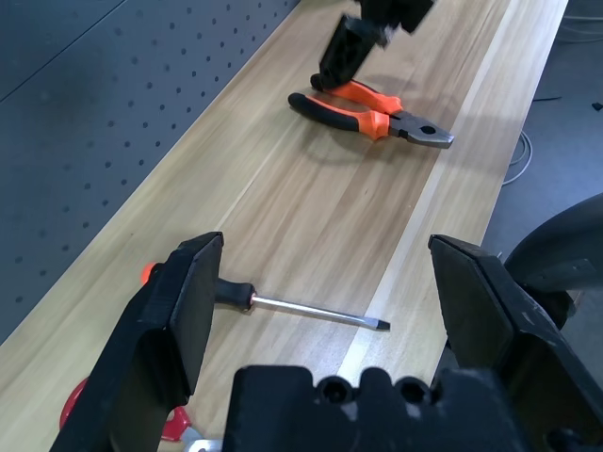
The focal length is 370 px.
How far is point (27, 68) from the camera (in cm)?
23.3
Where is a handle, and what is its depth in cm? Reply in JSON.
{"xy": [371, 122], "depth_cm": 31.6}
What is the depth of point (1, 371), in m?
0.269
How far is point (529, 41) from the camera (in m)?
0.365
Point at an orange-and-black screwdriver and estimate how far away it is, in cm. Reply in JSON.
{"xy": [239, 296], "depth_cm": 25.8}
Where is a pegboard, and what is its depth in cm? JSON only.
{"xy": [92, 117], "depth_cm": 28.1}
